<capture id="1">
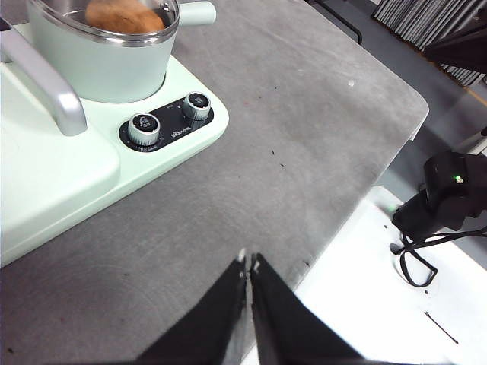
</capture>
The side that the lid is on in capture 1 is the left.
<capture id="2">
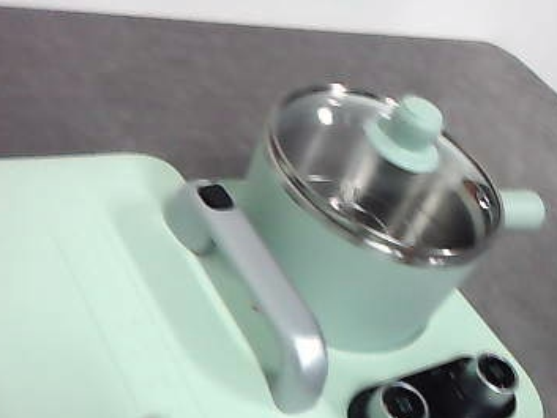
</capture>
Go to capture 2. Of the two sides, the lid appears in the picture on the right.
